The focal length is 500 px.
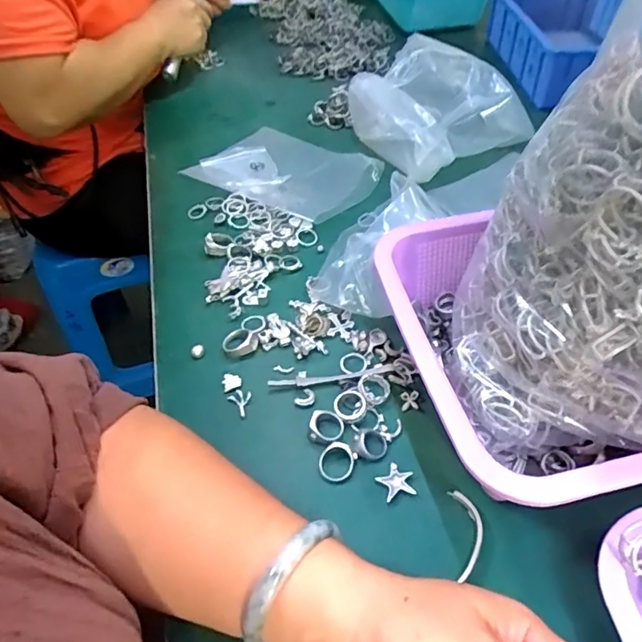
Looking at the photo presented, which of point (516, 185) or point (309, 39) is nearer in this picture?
point (516, 185)

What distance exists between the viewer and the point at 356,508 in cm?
32.4

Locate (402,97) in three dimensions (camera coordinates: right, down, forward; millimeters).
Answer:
(96, -264, 583)

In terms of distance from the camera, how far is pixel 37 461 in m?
0.23

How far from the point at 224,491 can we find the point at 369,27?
2.862 feet

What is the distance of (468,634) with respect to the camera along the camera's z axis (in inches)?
7.78

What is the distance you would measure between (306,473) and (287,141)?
43.3 centimetres

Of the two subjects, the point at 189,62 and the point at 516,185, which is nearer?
the point at 516,185

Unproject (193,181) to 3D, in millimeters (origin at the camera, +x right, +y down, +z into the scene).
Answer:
(-143, -157, 563)

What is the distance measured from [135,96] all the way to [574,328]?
0.66 meters

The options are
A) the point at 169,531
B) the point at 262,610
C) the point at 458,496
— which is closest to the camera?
the point at 262,610

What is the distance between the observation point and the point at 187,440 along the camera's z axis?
11.49 inches

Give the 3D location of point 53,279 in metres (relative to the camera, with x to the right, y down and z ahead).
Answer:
(-0.481, -0.075, 0.916)

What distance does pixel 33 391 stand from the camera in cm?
25.5

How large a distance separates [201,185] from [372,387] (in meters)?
0.32

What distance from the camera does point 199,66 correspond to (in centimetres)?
76.2

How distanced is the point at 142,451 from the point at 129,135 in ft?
2.04

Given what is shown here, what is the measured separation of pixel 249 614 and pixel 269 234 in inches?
13.57

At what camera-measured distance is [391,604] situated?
0.21 m

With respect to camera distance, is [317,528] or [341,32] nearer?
[317,528]

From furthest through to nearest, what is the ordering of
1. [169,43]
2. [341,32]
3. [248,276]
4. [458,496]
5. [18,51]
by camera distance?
[341,32] > [169,43] > [18,51] > [248,276] > [458,496]

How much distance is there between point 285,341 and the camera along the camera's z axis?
41.1 cm

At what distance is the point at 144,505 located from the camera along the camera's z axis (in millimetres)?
263
